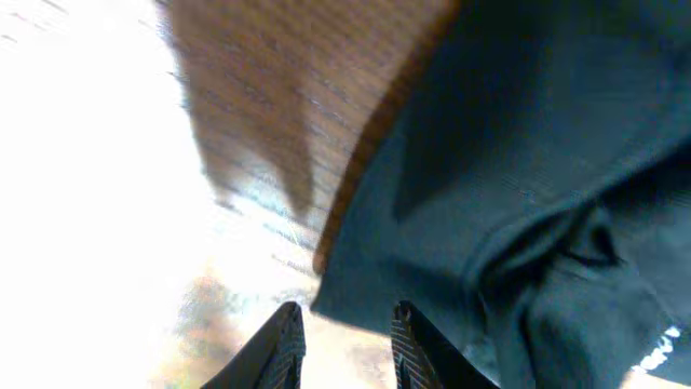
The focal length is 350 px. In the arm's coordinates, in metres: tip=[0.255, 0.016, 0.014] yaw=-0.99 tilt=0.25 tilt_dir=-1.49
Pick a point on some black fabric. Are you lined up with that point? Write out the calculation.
Black fabric: at (516, 222)
Going straight down, the gripper lands at: (327, 248)
Gap right in the picture ≈ 0.068 m
Gap up in the picture ≈ 0.004 m
Picture right, in the arm's axes = (cos(yaw), sin(yaw)) = (cos(-0.99), sin(-0.99)) = (0.549, -0.836)
Picture up, in the arm's axes = (-sin(yaw), cos(yaw)) = (0.836, 0.549)
Move = gap right × picture right + gap up × picture up = 0.068 × (0.549, -0.836) + 0.004 × (0.836, 0.549) = (0.041, -0.055) m
New position = tip + move = (0.255, 0.016) + (0.041, -0.055) = (0.296, -0.039) m
Distance to move = √(0.041² + (-0.055)²) = 0.069 m
Lined up (within 0.02 m)? 0.069 ≥ 0.02, so no
